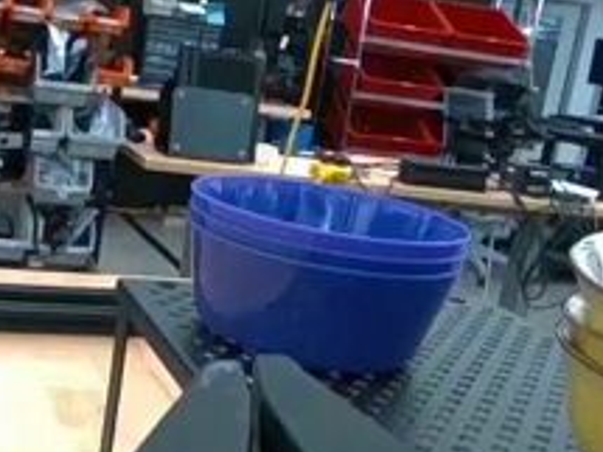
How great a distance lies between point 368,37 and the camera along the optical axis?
3.857 meters

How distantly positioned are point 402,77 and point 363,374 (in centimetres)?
371.9

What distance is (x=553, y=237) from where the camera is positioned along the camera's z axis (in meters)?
3.248

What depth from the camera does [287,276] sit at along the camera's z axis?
347mm

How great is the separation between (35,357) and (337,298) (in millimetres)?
403

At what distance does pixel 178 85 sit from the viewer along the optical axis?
2535mm

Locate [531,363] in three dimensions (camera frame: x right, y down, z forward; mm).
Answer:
(95, 59, 406)

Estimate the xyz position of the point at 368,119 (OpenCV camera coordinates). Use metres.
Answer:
(0.266, -0.450, 3.953)

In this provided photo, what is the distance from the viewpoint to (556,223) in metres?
3.089

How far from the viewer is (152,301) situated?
40.1 centimetres

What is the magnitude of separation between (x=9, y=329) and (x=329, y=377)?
449 millimetres

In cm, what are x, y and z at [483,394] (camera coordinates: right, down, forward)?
(6.6, 6.3, 35.4)

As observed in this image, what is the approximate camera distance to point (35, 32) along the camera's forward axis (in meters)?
2.316

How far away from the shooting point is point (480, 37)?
4008 mm

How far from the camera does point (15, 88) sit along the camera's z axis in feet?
7.714
